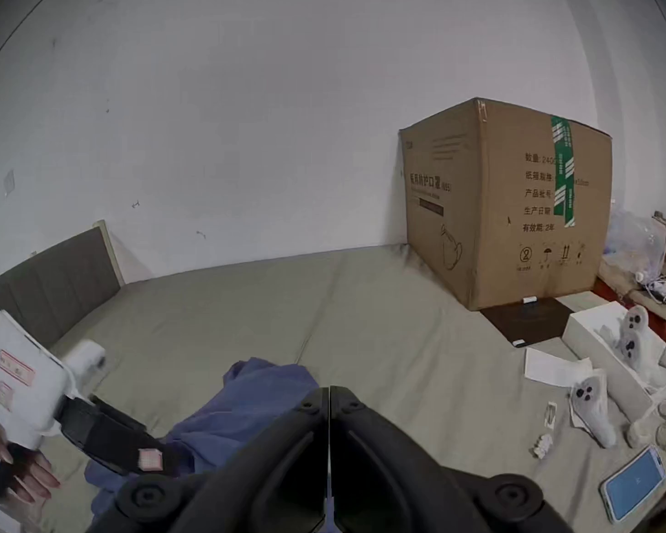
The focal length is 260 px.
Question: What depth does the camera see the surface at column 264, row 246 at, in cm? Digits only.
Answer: 113.0

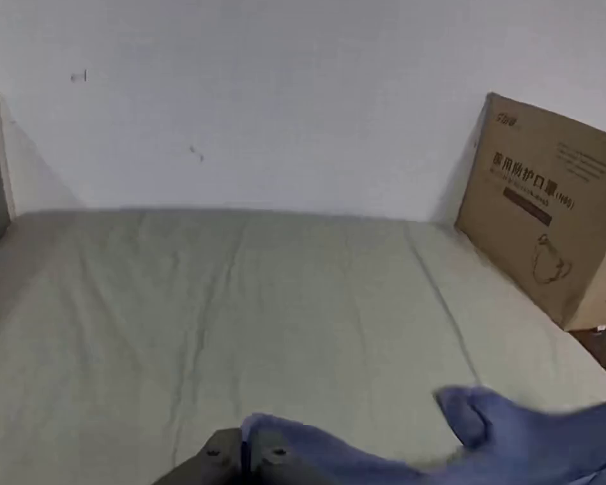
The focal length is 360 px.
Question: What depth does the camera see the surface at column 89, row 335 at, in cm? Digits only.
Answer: 52.0

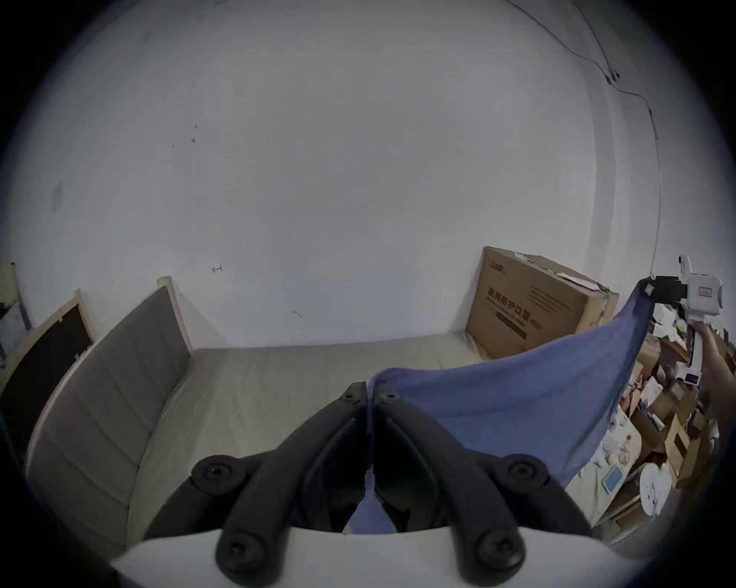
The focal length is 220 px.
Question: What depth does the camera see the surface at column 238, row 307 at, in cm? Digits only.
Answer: 84.9

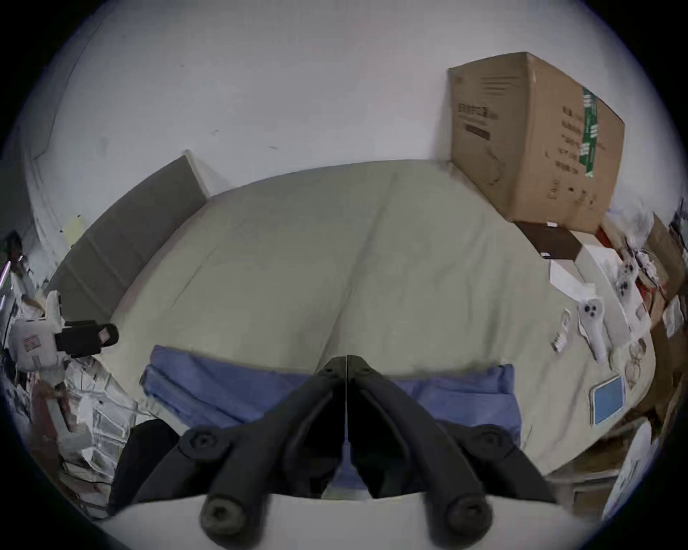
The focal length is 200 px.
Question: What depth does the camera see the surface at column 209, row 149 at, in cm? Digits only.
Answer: 90.7

